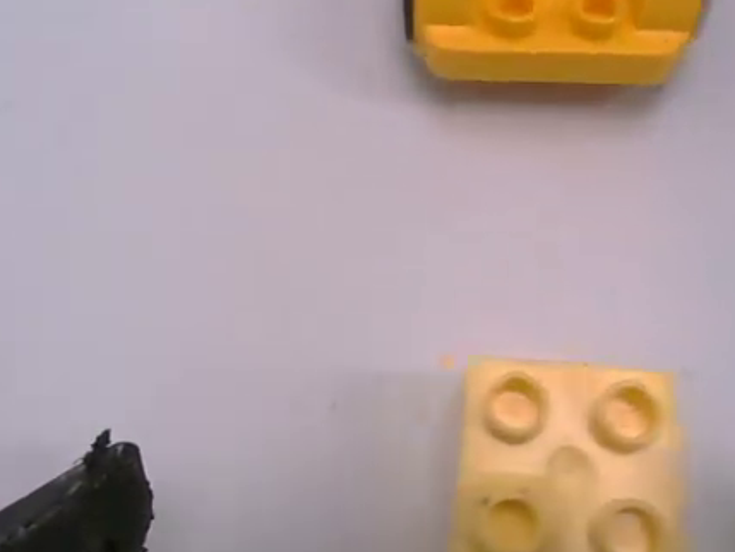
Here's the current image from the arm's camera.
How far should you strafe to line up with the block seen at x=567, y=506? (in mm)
The sideways correction needed to align the end effector with the block seen at x=567, y=506 is 17 mm to the right.
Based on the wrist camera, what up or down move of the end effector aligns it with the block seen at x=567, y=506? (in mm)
The up/down offset of the block seen at x=567, y=506 from the tool axis, in the tool frame, is 2 mm down.
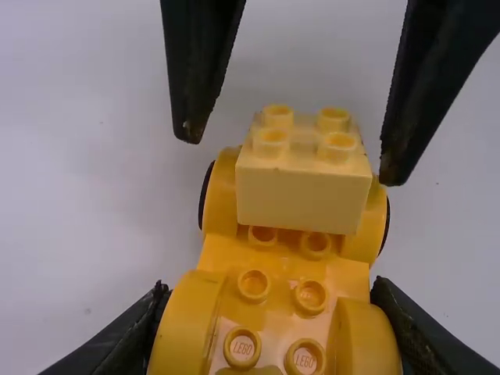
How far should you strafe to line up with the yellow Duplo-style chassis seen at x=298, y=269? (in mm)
The sideways correction needed to align the end effector with the yellow Duplo-style chassis seen at x=298, y=269 is 12 mm to the right.
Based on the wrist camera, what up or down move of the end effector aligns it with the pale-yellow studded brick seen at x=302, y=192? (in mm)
The up/down offset of the pale-yellow studded brick seen at x=302, y=192 from the tool axis, in the tool frame, is 38 mm up.
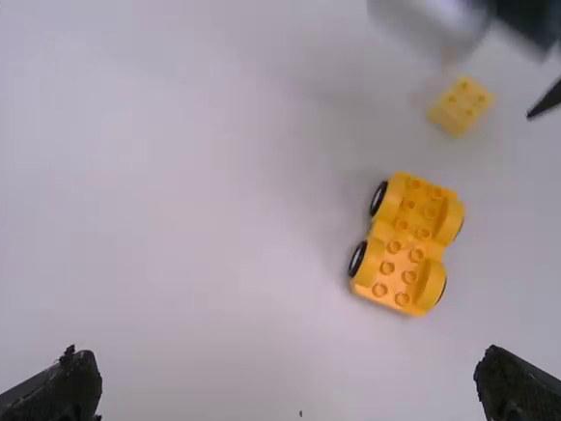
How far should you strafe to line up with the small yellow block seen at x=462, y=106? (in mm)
The sideways correction needed to align the end effector with the small yellow block seen at x=462, y=106 is 139 mm to the right.
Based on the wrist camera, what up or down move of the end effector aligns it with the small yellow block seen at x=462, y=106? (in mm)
The up/down offset of the small yellow block seen at x=462, y=106 from the tool axis, in the tool frame, is 35 mm up.
